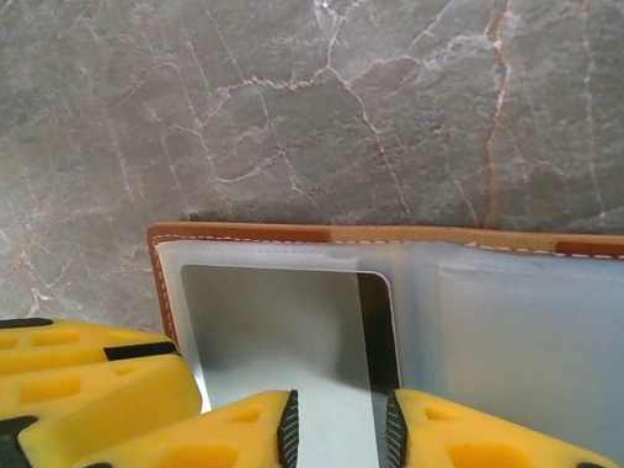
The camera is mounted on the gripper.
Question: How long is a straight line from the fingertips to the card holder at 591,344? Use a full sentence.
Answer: From the end effector fingertips to the card holder at 591,344 it is 4.6 centimetres.

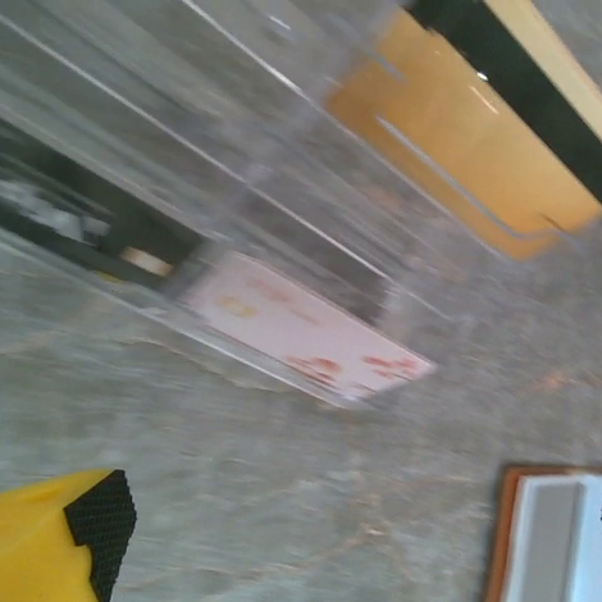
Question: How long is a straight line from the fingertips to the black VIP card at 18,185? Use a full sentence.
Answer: From the end effector fingertips to the black VIP card at 18,185 it is 13.0 centimetres.

